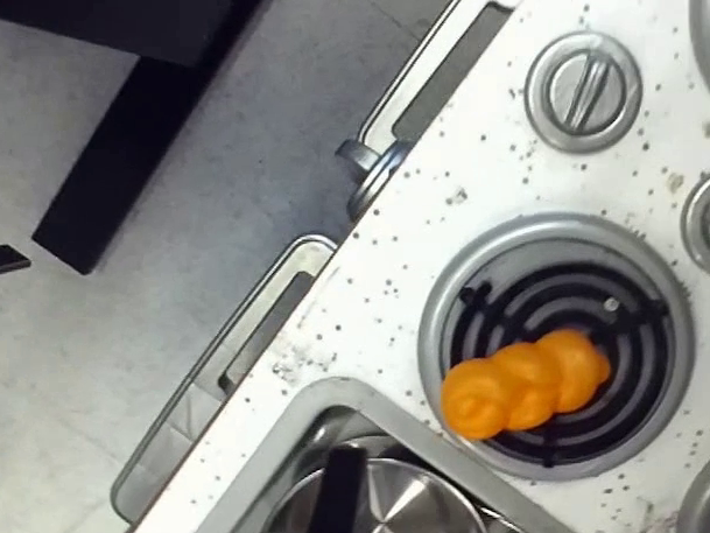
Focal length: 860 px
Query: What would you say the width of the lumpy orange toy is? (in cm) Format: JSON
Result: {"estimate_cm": 3.9}
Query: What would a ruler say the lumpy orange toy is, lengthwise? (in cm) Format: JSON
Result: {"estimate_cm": 8.0}
